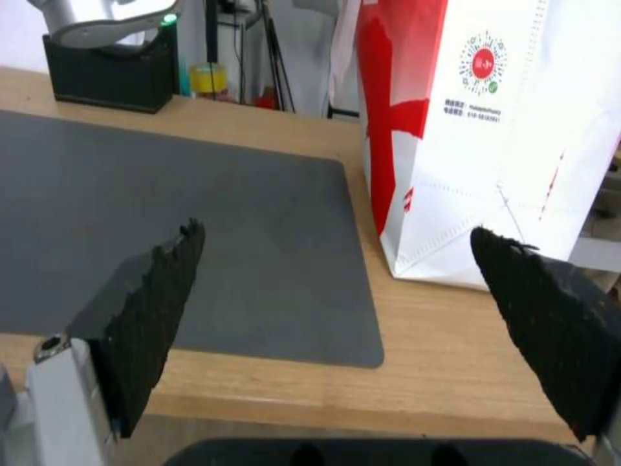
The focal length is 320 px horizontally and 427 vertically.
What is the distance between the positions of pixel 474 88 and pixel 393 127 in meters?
0.09

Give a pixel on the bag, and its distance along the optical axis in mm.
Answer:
[492,129], 330 mm

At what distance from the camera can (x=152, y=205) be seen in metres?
0.44

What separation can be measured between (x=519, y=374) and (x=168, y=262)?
0.37m

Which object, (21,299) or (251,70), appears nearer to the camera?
(21,299)

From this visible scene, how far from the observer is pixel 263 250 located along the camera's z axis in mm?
409

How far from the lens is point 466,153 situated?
0.34 meters

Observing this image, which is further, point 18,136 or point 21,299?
point 18,136

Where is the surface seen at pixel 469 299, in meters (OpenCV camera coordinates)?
(0.198, 0.063, 0.397)

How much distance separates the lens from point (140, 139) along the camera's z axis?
1.876 feet

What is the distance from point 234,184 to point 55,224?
0.762 ft

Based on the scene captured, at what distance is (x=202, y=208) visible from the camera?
1.475 ft

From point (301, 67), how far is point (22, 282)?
2722 millimetres

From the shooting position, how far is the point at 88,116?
61.5cm

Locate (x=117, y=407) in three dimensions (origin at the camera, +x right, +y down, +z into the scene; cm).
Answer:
(-4.8, 3.2, 7.7)

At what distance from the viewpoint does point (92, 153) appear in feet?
1.68

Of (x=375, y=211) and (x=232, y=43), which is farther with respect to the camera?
(x=232, y=43)

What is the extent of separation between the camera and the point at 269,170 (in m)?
0.56
